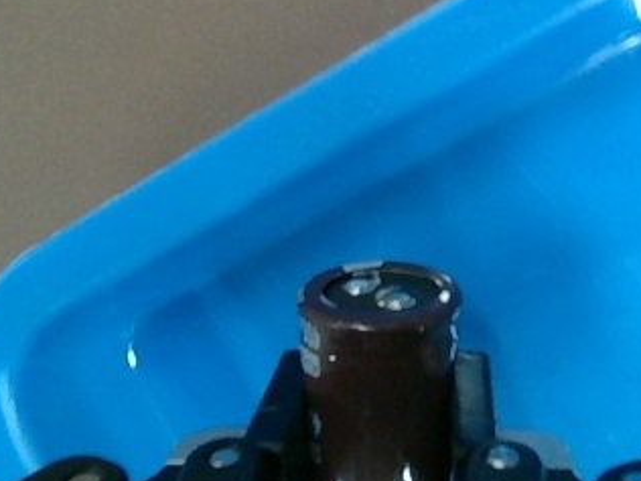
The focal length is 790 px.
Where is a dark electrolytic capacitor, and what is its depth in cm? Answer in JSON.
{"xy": [378, 352], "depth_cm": 12.8}
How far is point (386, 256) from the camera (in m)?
0.17
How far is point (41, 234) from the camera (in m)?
0.19
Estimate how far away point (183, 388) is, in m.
0.18
